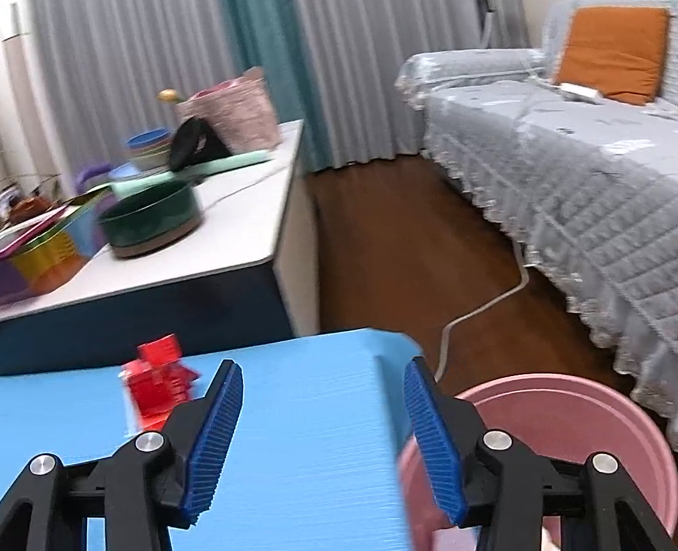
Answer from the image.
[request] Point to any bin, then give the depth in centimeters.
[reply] (603, 416), 28.8 cm
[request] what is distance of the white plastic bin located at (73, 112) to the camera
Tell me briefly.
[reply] I don't see any white plastic bin in this image.
